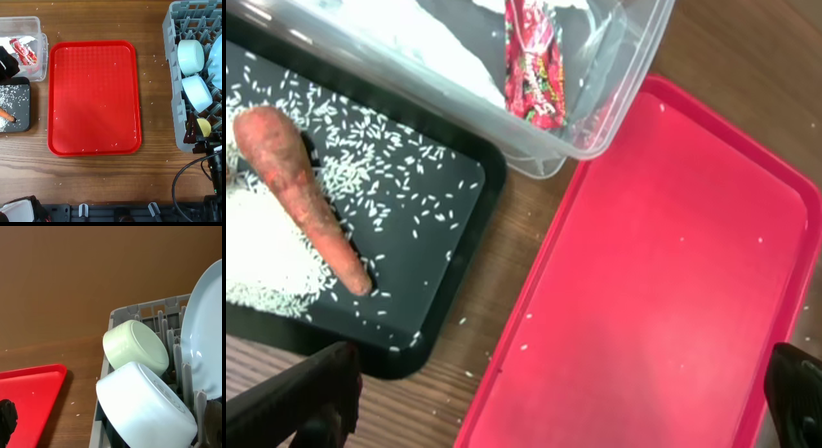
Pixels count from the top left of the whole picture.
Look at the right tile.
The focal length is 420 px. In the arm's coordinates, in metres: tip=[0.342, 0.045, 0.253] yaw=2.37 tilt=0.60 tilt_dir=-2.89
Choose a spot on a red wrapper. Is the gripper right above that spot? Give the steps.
Red wrapper: pixel (531, 61)
Spot straight below the gripper: (457, 271)
Error right in the image ≈ 0.055 m
Error up in the image ≈ 0.175 m
Image right, in the arm's axes = (cos(yaw), sin(yaw)) = (cos(2.37), sin(2.37)) = (-0.717, 0.697)
Image up, in the arm's axes = (-sin(yaw), cos(yaw)) = (-0.697, -0.717)
Move = error right · image right + error up · image up = 0.055 · (-0.717, 0.697) + 0.175 · (-0.697, -0.717) = (-0.161, -0.087) m
Goal = tip + move = (0.342, 0.045) + (-0.161, -0.087) = (0.181, -0.042) m
Length of the move = √((-0.161)² + (-0.087)²) = 0.183 m
Lined up (within 0.02 m)? 0.183 ≥ 0.02, so no
